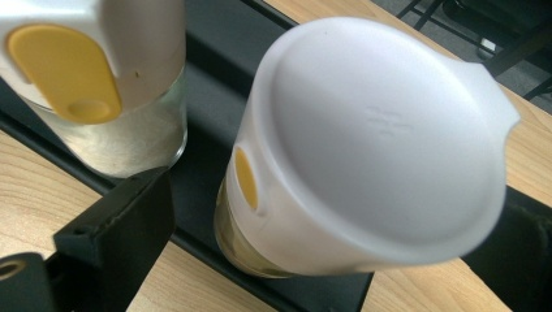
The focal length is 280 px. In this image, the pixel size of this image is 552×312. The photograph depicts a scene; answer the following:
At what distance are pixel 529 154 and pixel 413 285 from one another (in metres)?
0.302

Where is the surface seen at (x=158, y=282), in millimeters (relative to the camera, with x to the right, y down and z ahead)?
(-76, 82, 181)

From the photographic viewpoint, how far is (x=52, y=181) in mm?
188

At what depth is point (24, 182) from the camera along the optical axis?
0.184 meters

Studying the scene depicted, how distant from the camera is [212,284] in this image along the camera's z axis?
18.8 cm

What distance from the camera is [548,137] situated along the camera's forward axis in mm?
401

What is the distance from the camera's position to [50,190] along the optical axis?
18.6 centimetres

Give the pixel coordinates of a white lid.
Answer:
[379,137]

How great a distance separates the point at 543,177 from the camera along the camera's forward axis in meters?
0.365

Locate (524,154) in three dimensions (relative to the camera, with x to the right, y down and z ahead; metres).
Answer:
(0.330, -0.002, 0.373)

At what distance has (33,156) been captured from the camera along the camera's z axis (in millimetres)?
190

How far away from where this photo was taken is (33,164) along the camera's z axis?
18.9cm
